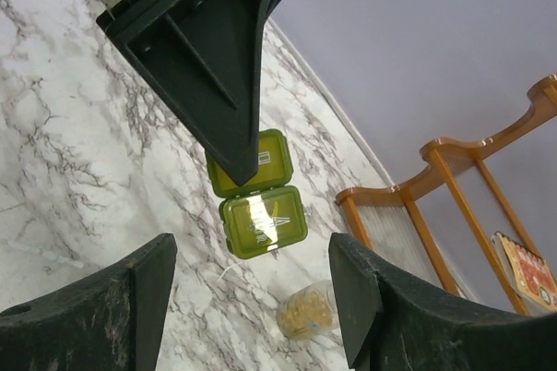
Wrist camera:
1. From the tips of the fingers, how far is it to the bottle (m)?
0.247 m.
